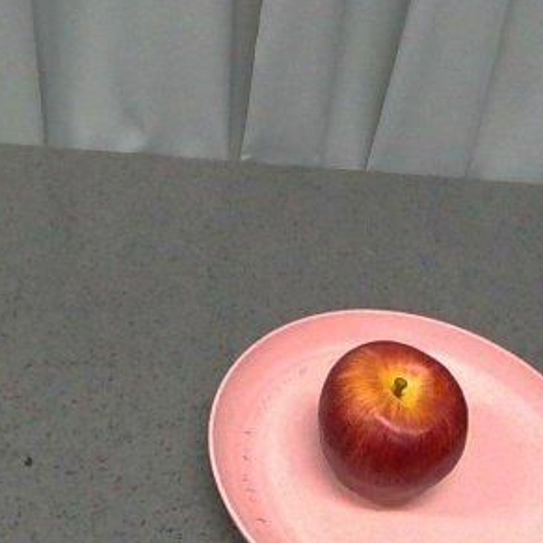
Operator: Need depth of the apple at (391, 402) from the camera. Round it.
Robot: 39 centimetres
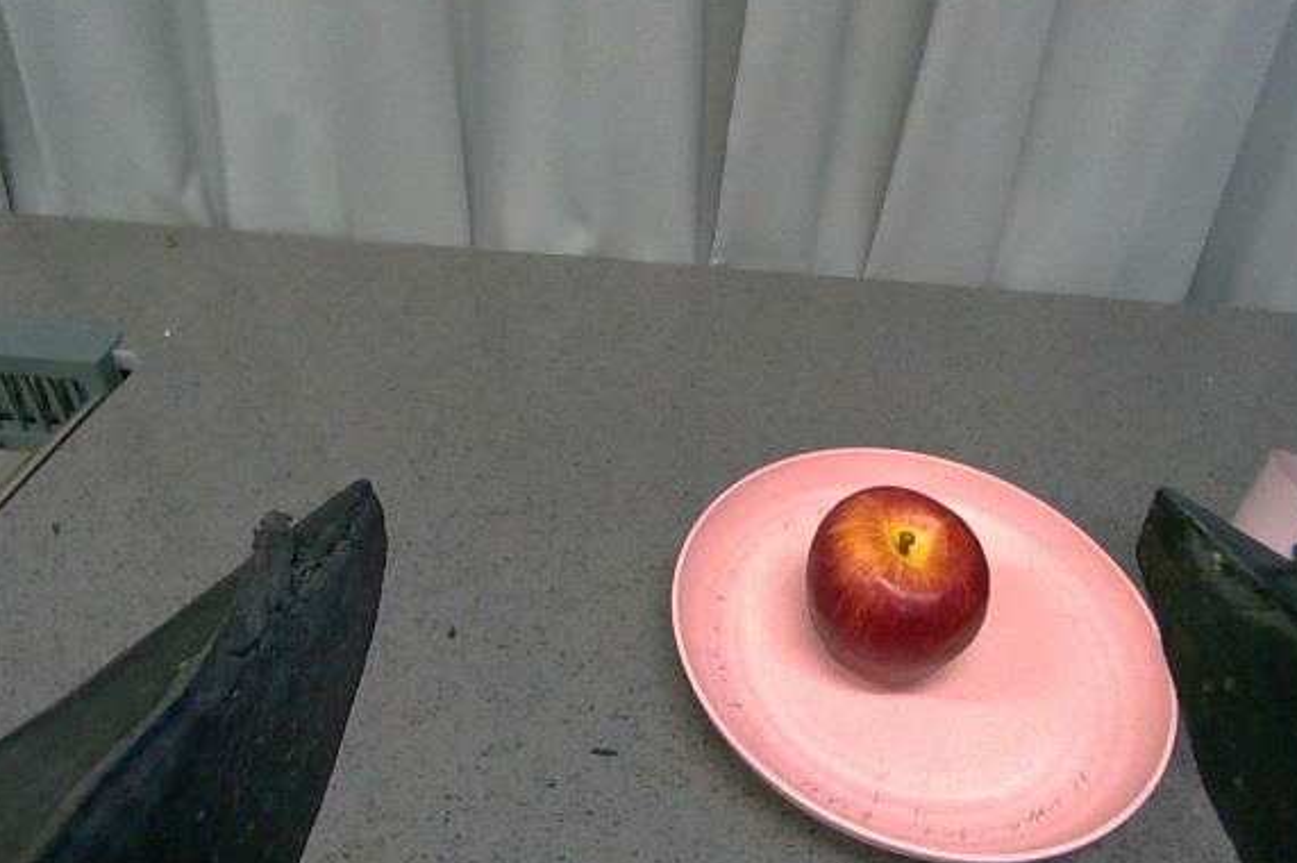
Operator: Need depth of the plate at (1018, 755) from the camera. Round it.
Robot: 38 centimetres
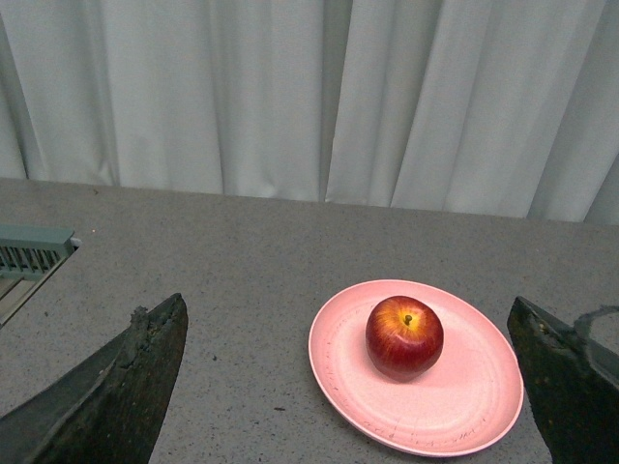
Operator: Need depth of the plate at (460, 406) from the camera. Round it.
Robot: 39 centimetres
